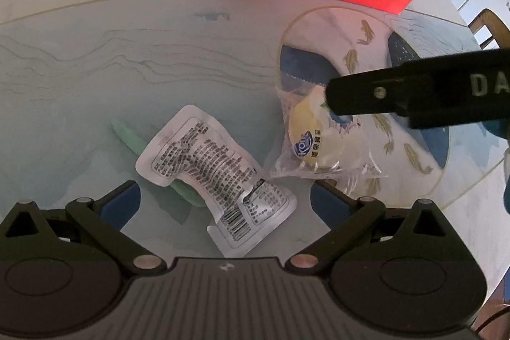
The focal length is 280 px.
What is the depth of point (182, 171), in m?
0.184
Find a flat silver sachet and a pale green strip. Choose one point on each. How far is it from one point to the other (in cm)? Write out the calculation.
Flat silver sachet: pixel (218, 185), depth ≈ 18.2 cm
Pale green strip: pixel (129, 138), depth ≈ 20.2 cm
Difference in the image plane ≈ 7.4 cm
Depth difference = 20.2 − 18.2 = 2.0 cm
Distance = √(difference in the image plane² + depth difference²) = √(7.4² + 2.0²) = 7.7 cm
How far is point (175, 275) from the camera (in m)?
0.059
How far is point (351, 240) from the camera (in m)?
0.071
